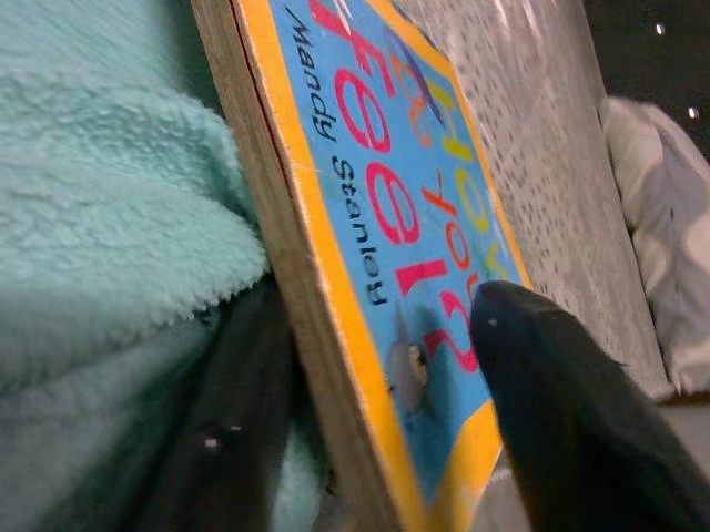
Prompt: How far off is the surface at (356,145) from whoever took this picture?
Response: Approximately 10.8 cm.

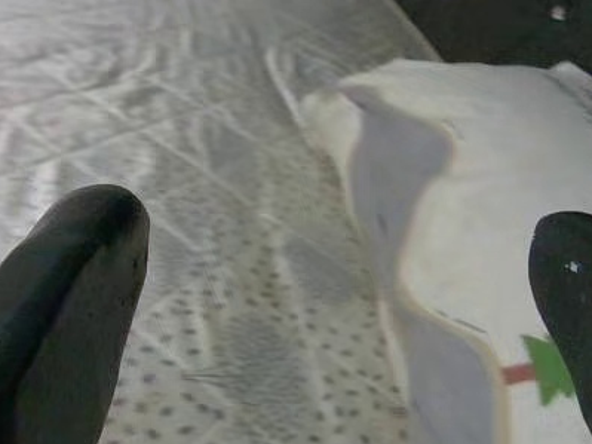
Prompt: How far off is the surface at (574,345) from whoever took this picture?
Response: Approximately 9.1 cm.

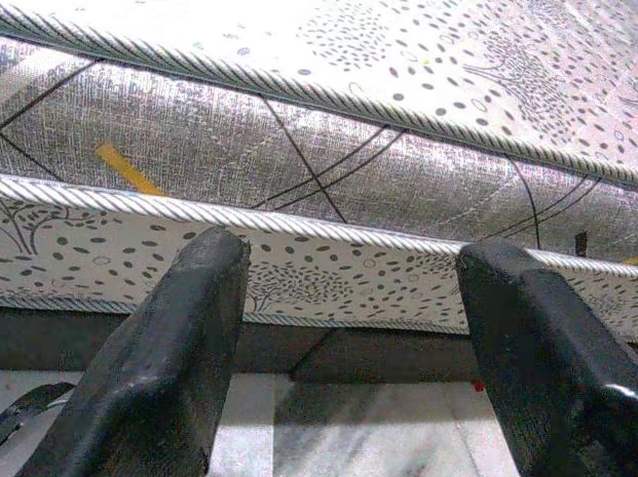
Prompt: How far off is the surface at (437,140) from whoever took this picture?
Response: Approximately 22.8 cm.

